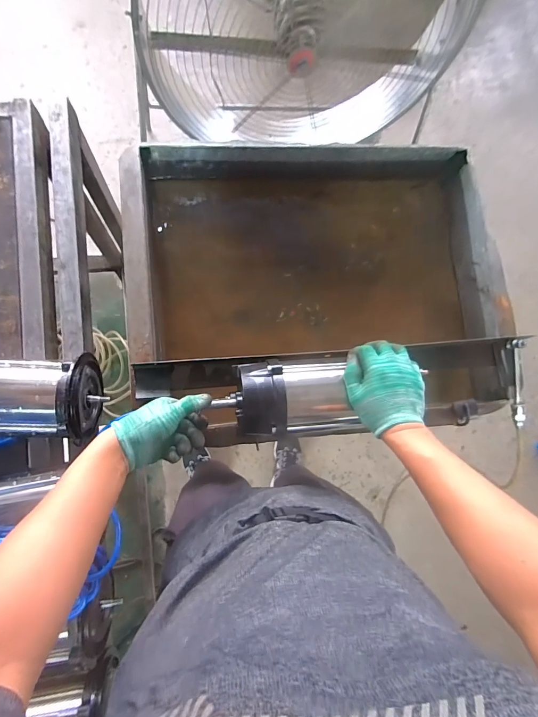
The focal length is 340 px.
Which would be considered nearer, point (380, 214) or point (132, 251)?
point (132, 251)

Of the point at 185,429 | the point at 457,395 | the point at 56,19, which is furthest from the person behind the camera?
the point at 56,19

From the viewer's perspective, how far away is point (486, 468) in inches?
58.81

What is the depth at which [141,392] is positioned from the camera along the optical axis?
55.8 cm

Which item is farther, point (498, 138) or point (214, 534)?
point (498, 138)

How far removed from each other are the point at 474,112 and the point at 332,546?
7.307ft

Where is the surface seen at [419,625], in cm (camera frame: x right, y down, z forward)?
(11.8, 21.2, 26.2)

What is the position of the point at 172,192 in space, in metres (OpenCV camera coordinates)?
(-0.214, -0.357, 0.738)

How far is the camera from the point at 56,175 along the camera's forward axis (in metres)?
0.607

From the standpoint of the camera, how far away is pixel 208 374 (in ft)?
1.977

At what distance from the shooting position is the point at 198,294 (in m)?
0.813

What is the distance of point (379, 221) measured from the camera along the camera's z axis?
0.876 metres

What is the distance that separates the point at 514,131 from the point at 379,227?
147.0cm

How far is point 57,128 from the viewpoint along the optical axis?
0.617m

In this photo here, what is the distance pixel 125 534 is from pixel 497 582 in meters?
1.220

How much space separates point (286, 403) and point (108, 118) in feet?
5.288

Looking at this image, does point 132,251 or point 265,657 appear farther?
point 132,251

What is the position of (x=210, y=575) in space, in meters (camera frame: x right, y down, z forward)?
(-0.069, 0.252, 0.370)

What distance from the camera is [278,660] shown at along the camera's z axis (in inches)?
8.42

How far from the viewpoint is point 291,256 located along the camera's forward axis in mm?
845

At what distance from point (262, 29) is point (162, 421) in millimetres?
997

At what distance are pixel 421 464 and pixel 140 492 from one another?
97.9 cm

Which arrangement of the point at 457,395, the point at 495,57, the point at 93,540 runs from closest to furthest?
the point at 93,540, the point at 457,395, the point at 495,57
